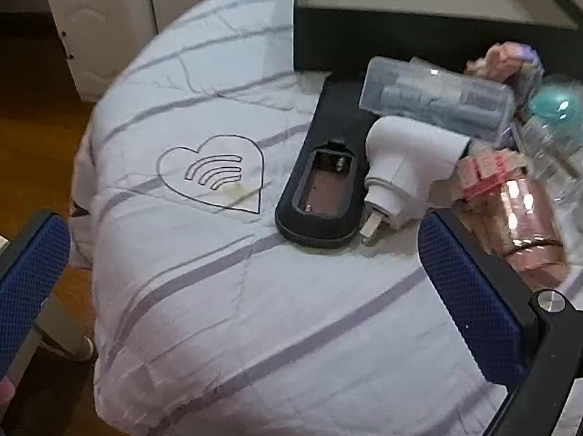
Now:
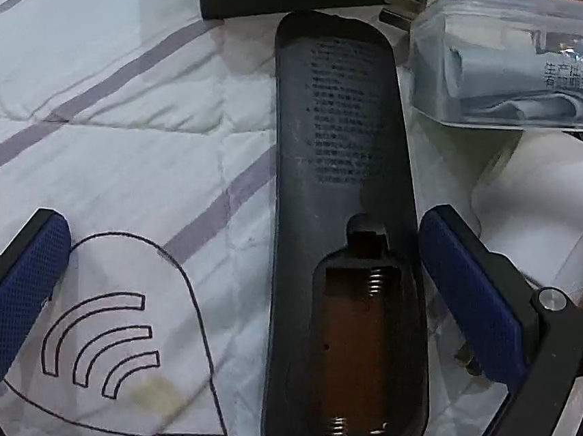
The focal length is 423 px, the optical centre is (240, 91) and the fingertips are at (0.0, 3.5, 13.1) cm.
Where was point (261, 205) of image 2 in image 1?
[301, 137]
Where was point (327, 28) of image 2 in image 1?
[351, 79]
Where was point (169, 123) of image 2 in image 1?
[268, 104]
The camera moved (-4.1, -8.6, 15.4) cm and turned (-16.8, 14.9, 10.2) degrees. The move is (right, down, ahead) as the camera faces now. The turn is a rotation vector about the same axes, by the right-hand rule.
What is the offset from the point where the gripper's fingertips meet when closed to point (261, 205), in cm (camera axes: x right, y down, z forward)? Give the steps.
In image 1: (301, 137)
Lens distortion: small
Without the rotation = (301, 137) rotated by (16.8, -14.9, -10.2) degrees = (186, 10)
Parallax in y = 10 − 205 = -195 px
Pixels from centre = 10 − 91 = -81 px
Depth = (focal length × move down − pixels from centre × move ahead) ÷ parallax = (423 × (-8.6) − (-81) × 15.4) ÷ (-195) = (-3637.8 − (-1247.4)) ÷ (-195) = -2390.4 ÷ (-195) = 12.3 cm
Right of the camera = (x − centre x) × depth ÷ focal length = (261 − 240) × 12.3 ÷ 423 = 0.6 cm
Down from the camera = (y − centre y) × depth ÷ focal length = (205 − 91) × 12.3 ÷ 423 = 3.3 cm
From the fingertips = (right, down, depth) − fingertips = (0.6, 3.3, 12.3) − (0.0, 3.5, 13.1) = (0.6, -0.2, -0.8) cm
Would the fingertips close on that exact spot? yes
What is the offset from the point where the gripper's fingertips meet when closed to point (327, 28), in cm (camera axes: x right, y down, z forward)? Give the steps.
In image 1: (351, 79)
Lens distortion: small
Without the rotation = (351, 79) rotated by (16.8, -14.9, -10.2) degrees = (226, -58)
Parallax in x = 226 − 327 = -101 px
Pixels from centre = 226 − 240 = -14 px
Depth = (focal length × move right − pixels from centre × move ahead) ÷ parallax = (423 × (-4.1) − (-14) × 15.4) ÷ (-101) = (-1734.3 − (-215.6)) ÷ (-101) = -1518.7 ÷ (-101) = 15.0 cm
Right of the camera = (x − centre x) × depth ÷ focal length = (327 − 240) × 15.0 ÷ 423 = 3.1 cm
Down from the camera = (y − centre y) × depth ÷ focal length = (28 − 91) × 15.0 ÷ 423 = -2.2 cm
From the fingertips = (right, down, depth) − fingertips = (3.1, -2.2, 15.0) − (0.0, 3.5, 13.1) = (3.1, -5.7, 1.9) cm
Would the fingertips close on that exact spot? no
